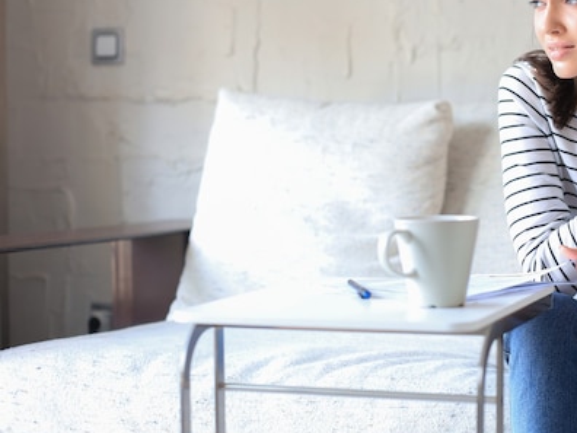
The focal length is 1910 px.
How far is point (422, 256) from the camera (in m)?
2.27
